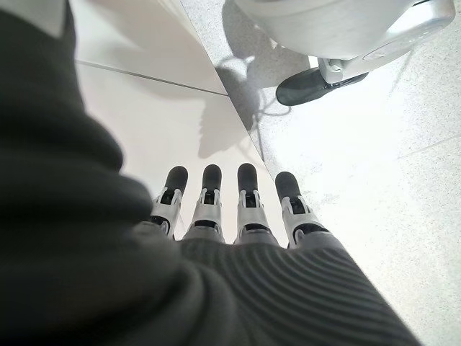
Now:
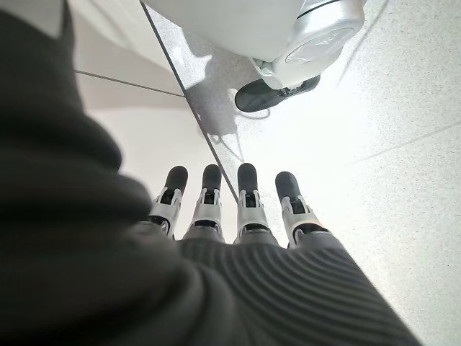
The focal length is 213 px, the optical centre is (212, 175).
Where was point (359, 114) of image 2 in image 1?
[414, 102]
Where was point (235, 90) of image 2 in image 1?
[275, 85]
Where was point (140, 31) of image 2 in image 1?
[185, 35]
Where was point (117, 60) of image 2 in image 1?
[172, 65]
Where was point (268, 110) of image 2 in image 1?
[311, 103]
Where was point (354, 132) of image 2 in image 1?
[408, 121]
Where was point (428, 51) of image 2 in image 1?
out of view
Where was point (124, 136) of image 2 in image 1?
[187, 138]
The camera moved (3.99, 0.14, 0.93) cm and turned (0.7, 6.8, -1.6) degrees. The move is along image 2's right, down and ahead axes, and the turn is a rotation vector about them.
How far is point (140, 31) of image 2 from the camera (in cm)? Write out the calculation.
In image 1: (185, 35)
Lens distortion: small
With the camera's turn undone = (185, 35) rotated by (-0.7, -6.8, 1.6) degrees = (163, 35)
Parallax in x = 163 − 140 = 23 px
Pixels from centre = 163 − 212 = -49 px
Depth = (focal length × move right − pixels from centre × move ahead) / parallax = (213 × 3.99 − (-49) × 0.93) / 23 = (849.87 − (-45.57)) / 23 = 895.44 / 23 = 38.9 cm
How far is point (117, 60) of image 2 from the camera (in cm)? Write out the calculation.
In image 1: (172, 65)
Lens distortion: small
With the camera's turn undone = (172, 65) rotated by (-0.7, -6.8, 1.6) degrees = (149, 64)
Parallax in x = 149 − 117 = 32 px
Pixels from centre = 149 − 212 = -63 px
Depth = (focal length × move right − pixels from centre × move ahead) / parallax = (213 × 3.99 − (-63) × 0.93) / 32 = (849.87 − (-58.59)) / 32 = 908.46 / 32 = 28.4 cm
